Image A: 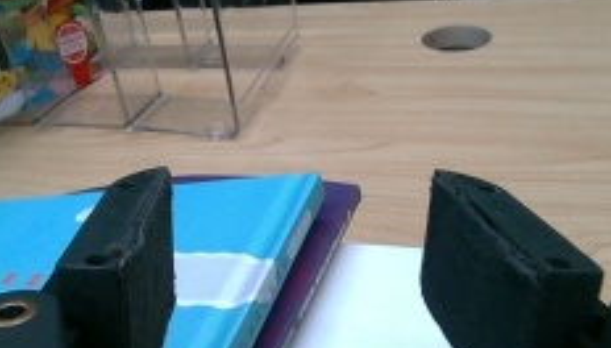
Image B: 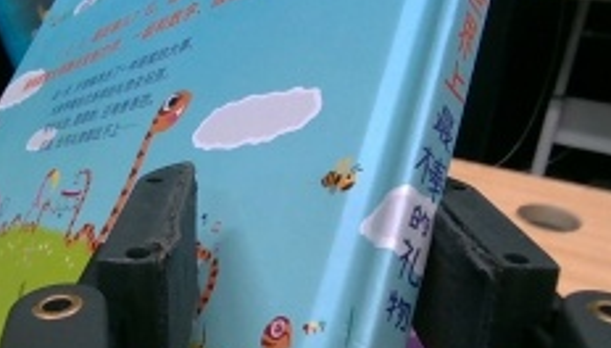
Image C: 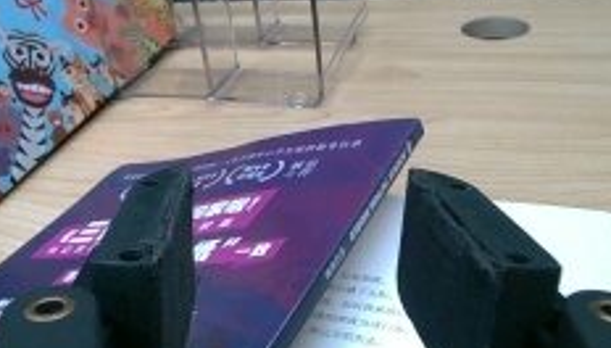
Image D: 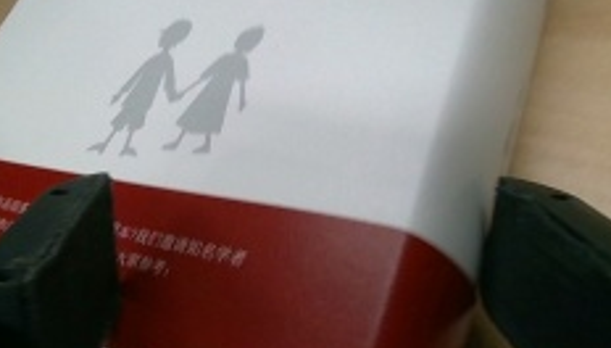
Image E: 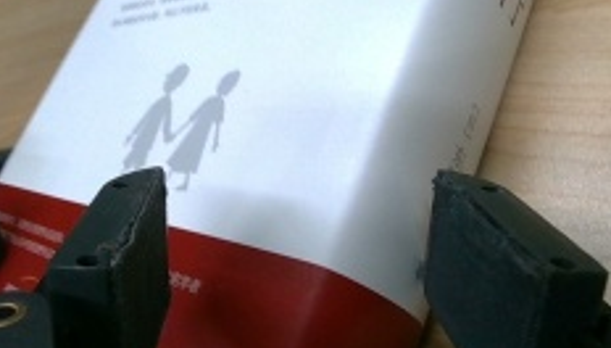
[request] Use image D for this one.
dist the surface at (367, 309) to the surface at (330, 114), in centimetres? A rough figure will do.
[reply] About 3 cm, straight-line.
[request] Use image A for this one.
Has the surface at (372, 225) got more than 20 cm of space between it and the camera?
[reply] Yes
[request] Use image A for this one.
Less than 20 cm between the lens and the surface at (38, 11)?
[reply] No
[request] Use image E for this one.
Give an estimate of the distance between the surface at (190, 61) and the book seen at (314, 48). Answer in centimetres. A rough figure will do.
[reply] My estimate is 5 cm.
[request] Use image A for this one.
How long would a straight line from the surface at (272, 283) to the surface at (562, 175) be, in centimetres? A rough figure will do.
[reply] Straight line: 19 cm.
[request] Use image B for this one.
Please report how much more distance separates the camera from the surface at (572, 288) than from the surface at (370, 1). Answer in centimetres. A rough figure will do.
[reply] 29 cm.
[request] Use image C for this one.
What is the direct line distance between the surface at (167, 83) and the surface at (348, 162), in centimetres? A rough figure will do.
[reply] About 26 cm apart.
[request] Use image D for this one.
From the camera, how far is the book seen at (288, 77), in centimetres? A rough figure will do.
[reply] Roughly 11 cm from the viewpoint.
